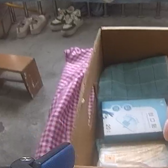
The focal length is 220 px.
Quick sanity check: point (65, 111) more than 0.2 metres out from the camera? Return JSON.
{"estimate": true}
In terms of distance from the camera, by what margin does the small wooden stool at (12, 61) exceed the teal towel at (134, 79), in m? Return JSON.
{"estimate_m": 0.762}
The teal towel at (134, 79) from the small wooden stool at (12, 61), distance, in m? Return JSON.
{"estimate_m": 0.907}
Could you estimate how far the pink checked cloth at (62, 112) is from the camera, in m? Return JSON.
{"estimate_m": 0.384}
Of point (119, 62) and point (155, 142), which has the smaller depth? Return JSON.
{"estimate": "point (155, 142)"}
What is the distance between the camera and point (79, 160), in m? Return JSON.
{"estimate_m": 0.238}
